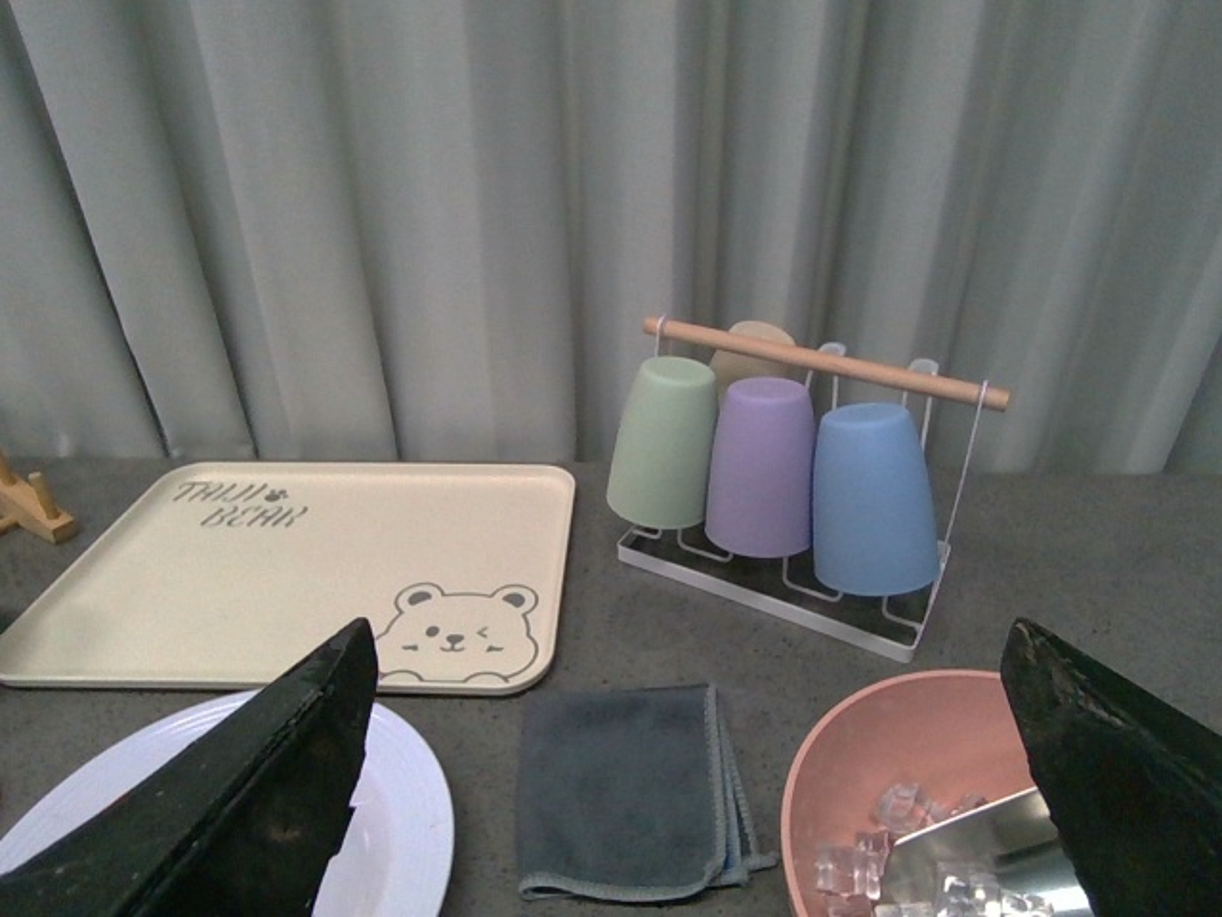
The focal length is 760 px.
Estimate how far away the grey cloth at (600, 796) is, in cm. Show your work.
True size ≈ 12.3 cm
Opposite edges: (517, 800), (742, 791)
Apparent size = √((742 - 517)² + (800 - 791)²) = 225 px
Depth = focal length × true size / apparent size = 760 × 12.3 / 225 = 41.5 cm
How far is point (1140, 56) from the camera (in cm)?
55.5
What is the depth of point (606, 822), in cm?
40.0
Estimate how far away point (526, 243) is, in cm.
63.9
